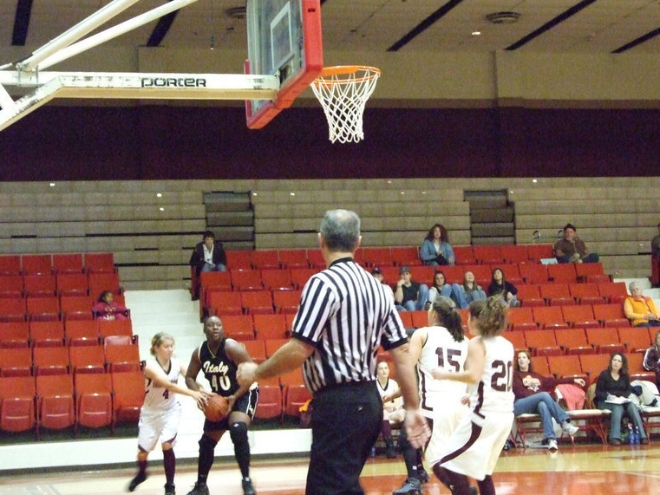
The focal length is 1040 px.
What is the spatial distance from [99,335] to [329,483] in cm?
1066

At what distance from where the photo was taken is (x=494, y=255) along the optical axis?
18925 mm

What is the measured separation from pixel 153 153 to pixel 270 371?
17.0 m

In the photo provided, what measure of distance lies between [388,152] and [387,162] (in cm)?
23

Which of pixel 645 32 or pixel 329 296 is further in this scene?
pixel 645 32

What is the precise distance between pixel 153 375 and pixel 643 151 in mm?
16816

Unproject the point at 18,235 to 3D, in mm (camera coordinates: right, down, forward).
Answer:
(-5538, -216, 18404)

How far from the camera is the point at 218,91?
8.17 metres

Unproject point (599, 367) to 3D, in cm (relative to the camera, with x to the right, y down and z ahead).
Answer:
(381, 170, 1468)

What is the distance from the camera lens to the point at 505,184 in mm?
21230

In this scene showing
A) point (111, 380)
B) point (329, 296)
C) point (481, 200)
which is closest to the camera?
point (329, 296)

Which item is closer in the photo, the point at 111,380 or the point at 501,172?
the point at 111,380

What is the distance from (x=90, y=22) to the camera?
768 centimetres

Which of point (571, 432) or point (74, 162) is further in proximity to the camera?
point (74, 162)

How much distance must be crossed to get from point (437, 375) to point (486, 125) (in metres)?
16.4

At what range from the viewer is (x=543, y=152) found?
2247 centimetres

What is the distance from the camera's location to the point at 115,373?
514 inches

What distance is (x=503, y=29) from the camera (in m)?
19.9

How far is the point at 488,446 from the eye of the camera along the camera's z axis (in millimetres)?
6323

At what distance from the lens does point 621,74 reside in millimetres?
22473

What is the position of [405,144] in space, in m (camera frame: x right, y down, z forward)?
(1.60, -2.19, 22.03)

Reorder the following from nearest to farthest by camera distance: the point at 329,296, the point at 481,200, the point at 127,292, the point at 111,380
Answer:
1. the point at 329,296
2. the point at 111,380
3. the point at 127,292
4. the point at 481,200

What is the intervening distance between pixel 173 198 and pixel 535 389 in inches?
338
